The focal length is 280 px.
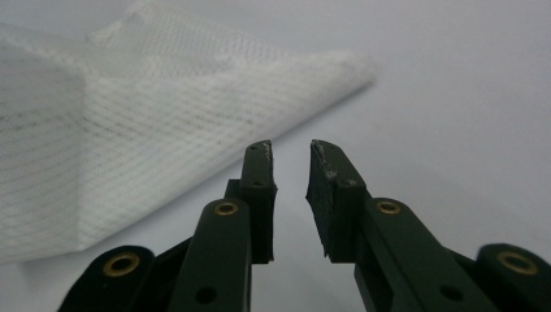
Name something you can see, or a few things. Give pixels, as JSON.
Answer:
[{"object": "cloth", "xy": [130, 122]}]

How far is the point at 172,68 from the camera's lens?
24.4 centimetres

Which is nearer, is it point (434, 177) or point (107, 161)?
point (434, 177)

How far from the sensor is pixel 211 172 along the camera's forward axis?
0.624ft

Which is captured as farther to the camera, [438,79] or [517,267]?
[438,79]

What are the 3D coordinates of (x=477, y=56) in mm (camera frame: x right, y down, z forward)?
(139, -68, 192)

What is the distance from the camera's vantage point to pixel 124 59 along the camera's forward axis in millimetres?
265

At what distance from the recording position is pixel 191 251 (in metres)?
0.058

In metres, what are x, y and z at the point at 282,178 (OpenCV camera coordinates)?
(0.005, 0.015, 0.181)

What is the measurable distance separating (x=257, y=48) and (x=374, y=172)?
0.468ft

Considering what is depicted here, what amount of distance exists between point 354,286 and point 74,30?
1.224 feet

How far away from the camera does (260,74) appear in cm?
19.7

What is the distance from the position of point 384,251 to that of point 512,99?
0.578 ft

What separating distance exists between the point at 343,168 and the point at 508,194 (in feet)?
0.413

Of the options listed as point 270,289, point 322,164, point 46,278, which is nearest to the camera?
point 322,164

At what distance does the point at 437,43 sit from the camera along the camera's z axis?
20.3 centimetres

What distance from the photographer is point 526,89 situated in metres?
0.174

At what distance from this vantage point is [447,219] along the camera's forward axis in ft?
0.496
